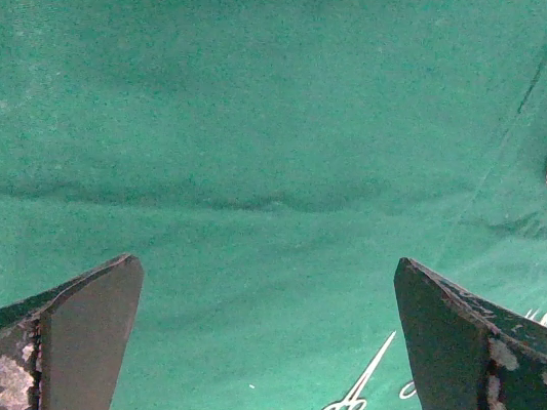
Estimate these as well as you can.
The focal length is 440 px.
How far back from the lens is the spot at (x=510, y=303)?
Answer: 47.7 centimetres
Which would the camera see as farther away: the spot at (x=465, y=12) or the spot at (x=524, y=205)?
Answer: the spot at (x=524, y=205)
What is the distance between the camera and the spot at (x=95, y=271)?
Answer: 12.3 centimetres
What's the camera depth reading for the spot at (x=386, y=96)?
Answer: 26.0 centimetres
